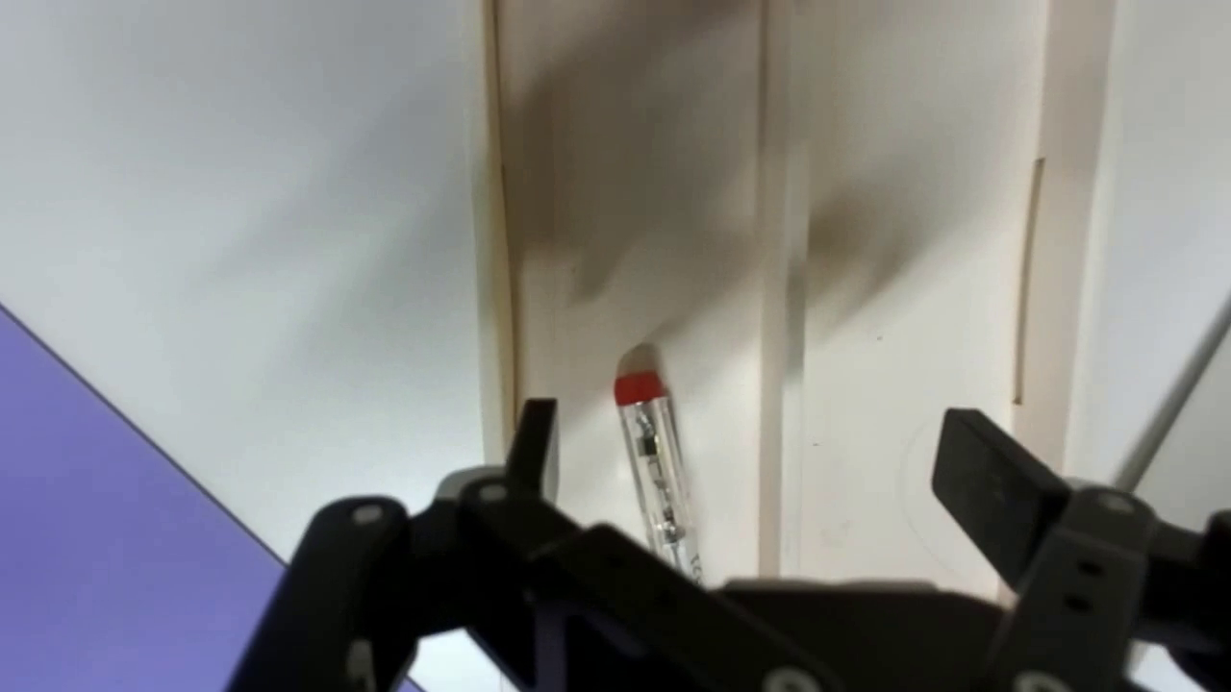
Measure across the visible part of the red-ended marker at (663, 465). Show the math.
Real span ≈ 1.7 cm
Opposite edges: (632, 472), (684, 461)
Apparent span = √((684 - 632)² + (472 - 461)²) = 53 px
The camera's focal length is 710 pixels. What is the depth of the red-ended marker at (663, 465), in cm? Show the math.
Distance from the camera = focal length × real span / apparent span = 710 × 1.7 / 53 = 22.8 cm
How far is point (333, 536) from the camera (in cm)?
10.2
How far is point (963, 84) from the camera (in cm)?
22.4
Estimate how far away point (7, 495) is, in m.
0.207
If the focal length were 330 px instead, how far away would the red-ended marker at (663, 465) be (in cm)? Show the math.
Distance from the camera = focal length × real span / apparent span = 330 × 1.7 / 53 = 10.6 cm
